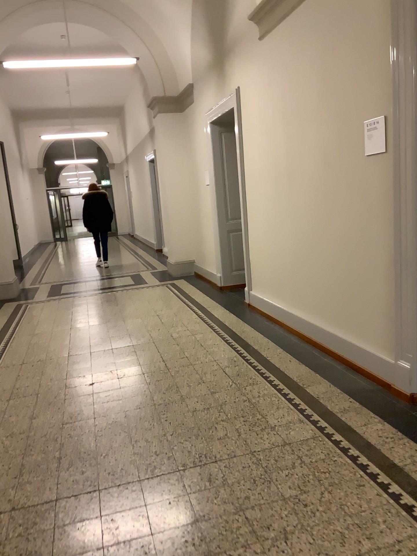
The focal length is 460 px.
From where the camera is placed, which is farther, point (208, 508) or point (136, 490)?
point (136, 490)

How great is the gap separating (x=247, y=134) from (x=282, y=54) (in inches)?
41.3

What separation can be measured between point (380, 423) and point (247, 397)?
0.87 metres

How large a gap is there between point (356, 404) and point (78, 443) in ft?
5.54

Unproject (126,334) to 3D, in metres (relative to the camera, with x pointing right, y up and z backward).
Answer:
(-0.85, -0.65, -4.84)

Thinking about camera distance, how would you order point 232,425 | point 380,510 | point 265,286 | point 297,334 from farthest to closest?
point 265,286 → point 297,334 → point 232,425 → point 380,510

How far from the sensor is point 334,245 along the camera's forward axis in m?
3.53

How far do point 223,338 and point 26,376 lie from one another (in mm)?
1765

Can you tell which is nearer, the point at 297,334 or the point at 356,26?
the point at 356,26

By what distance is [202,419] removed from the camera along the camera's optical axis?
9.41 feet

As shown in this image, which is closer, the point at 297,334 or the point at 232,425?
the point at 232,425

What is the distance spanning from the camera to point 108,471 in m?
2.39

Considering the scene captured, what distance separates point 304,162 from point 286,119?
1.62 ft

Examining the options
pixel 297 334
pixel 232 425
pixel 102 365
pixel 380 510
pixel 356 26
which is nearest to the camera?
pixel 380 510

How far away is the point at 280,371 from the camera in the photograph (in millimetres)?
3480

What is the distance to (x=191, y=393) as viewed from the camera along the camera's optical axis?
129 inches

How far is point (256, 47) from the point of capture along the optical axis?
4.53 m

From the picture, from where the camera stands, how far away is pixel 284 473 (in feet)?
7.38

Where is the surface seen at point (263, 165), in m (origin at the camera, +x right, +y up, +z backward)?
(0.56, 1.08, -4.67)

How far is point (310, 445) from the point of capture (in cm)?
247

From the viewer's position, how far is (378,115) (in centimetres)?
283

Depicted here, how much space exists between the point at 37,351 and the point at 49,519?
8.71 ft

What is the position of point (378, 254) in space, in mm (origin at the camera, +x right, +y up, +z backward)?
(1107, 116, -3006)
